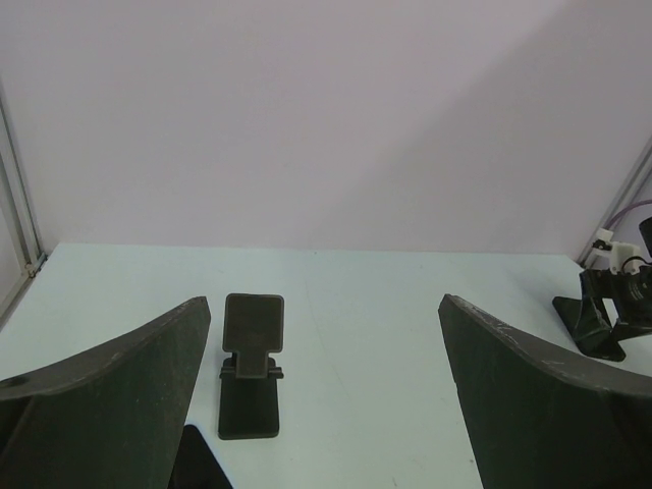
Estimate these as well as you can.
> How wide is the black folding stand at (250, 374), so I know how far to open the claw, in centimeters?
My estimate is 6.5 centimeters.
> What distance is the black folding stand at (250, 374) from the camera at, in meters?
Estimated at 0.443 meters.
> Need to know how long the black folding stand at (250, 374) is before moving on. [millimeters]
It's 161 millimeters long.
